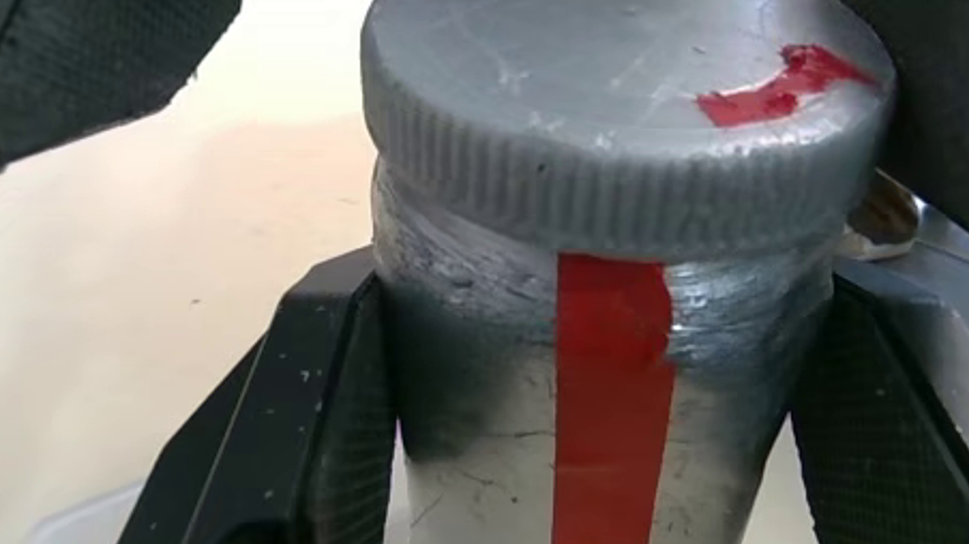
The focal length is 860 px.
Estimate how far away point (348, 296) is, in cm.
7.8
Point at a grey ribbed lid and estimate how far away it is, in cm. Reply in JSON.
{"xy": [554, 76], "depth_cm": 6.7}
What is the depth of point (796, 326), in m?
0.074
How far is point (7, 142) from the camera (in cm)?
6.3
